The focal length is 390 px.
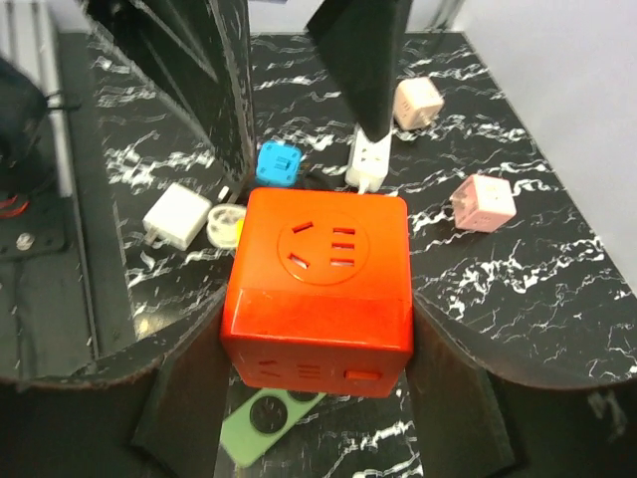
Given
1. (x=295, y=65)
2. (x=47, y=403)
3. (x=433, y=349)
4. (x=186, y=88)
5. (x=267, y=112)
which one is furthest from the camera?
(x=295, y=65)

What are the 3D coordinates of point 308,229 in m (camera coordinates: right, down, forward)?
(-0.005, -0.005, 0.134)

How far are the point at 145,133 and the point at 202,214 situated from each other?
6.31 inches

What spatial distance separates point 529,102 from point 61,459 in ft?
2.72

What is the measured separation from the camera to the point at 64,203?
44.0 centimetres

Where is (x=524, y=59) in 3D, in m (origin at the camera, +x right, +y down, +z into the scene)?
(0.365, -0.334, 0.699)

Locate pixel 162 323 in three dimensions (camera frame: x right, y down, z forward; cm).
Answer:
(-17.2, 8.6, 41.8)

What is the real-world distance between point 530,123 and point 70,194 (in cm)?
74.9

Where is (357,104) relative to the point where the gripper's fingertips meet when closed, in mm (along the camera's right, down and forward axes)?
(21, -94, 59)

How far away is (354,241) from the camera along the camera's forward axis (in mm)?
132

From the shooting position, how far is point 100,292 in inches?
16.45

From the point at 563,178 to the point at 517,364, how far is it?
73.2 centimetres

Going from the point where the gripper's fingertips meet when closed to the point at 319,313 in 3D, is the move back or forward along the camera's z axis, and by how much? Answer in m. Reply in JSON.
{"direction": "back", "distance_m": 0.032}

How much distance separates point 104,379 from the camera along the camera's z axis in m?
0.06

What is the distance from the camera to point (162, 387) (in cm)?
7.6

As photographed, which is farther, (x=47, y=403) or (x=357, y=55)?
(x=357, y=55)

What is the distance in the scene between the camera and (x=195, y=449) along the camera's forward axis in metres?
0.10

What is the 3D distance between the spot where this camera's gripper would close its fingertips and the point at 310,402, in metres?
0.28

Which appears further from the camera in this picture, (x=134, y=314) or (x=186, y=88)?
(x=134, y=314)

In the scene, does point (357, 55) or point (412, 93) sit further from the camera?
point (412, 93)

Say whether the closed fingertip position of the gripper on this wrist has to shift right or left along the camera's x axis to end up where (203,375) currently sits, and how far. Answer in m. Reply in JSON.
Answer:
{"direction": "left", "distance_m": 0.029}

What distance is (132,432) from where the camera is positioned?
6.5cm

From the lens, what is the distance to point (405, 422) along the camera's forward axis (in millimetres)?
433

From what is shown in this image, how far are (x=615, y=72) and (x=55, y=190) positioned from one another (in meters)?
0.78

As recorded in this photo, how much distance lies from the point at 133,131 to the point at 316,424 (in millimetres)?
429

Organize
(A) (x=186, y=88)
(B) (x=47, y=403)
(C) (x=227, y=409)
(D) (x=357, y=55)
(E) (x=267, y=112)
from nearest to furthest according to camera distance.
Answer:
(B) (x=47, y=403) < (A) (x=186, y=88) < (D) (x=357, y=55) < (C) (x=227, y=409) < (E) (x=267, y=112)

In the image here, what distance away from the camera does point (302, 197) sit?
5.62 inches
